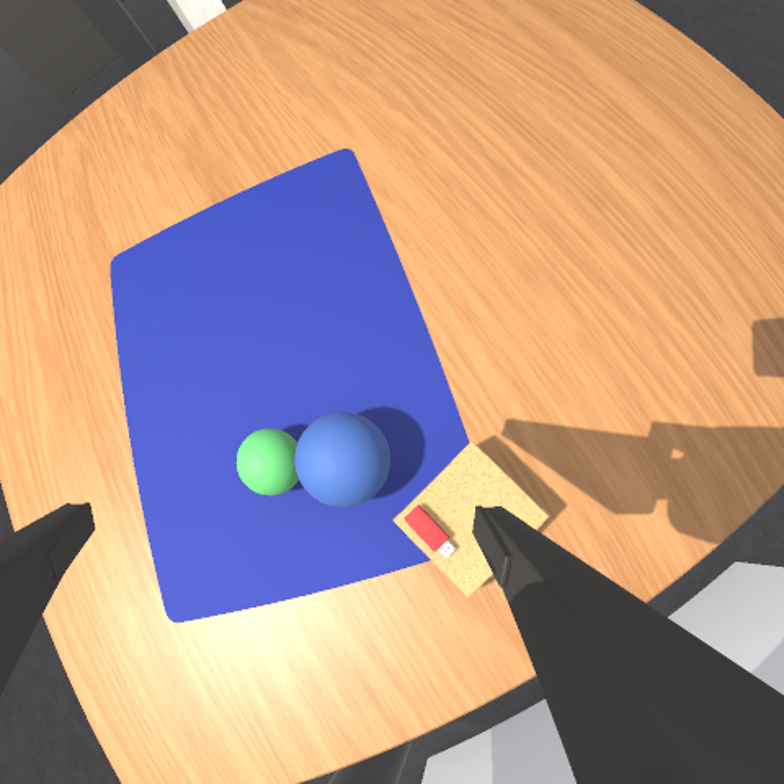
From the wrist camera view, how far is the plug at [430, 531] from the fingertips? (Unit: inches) 6.6 inches
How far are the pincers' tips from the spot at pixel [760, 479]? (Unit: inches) 12.6 inches
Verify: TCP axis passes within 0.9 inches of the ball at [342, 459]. no
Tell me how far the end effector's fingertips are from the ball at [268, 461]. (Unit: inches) 7.1 inches
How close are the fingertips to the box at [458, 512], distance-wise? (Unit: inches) 7.0 inches
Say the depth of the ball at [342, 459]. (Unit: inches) 10.9 inches
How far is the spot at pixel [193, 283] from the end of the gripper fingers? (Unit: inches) 12.5 inches
